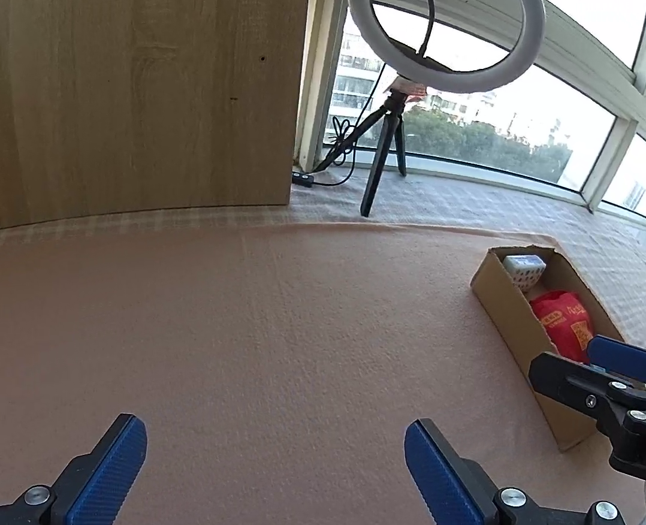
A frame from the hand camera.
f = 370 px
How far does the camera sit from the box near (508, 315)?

40.1 centimetres

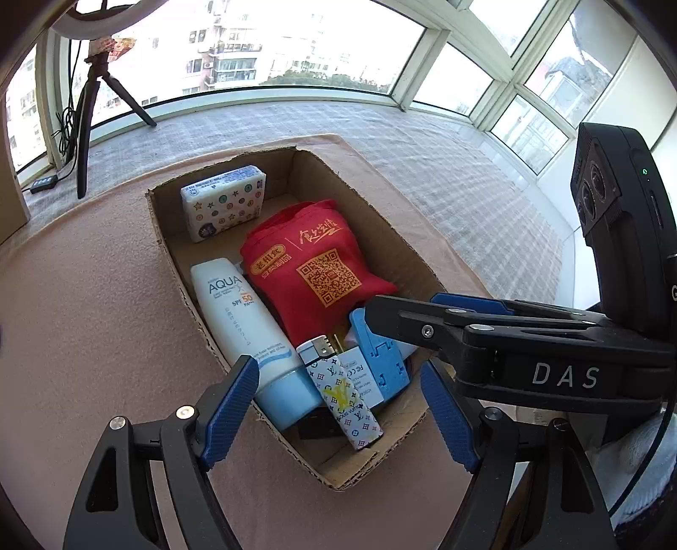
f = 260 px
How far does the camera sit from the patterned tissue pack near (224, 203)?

19.9 centimetres

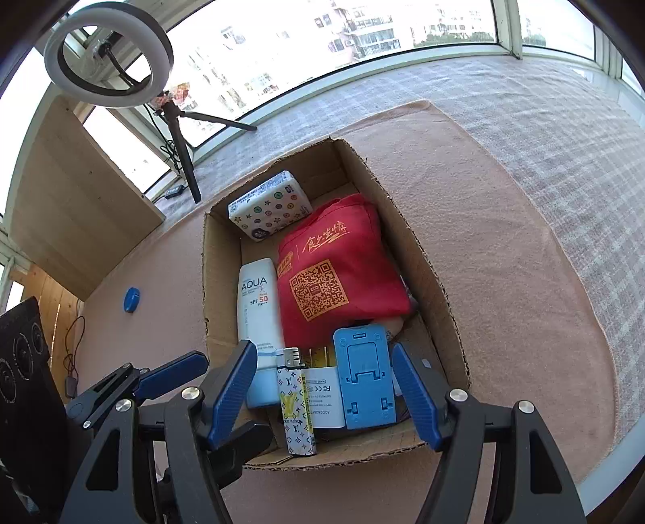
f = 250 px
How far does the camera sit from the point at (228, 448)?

8.1 centimetres

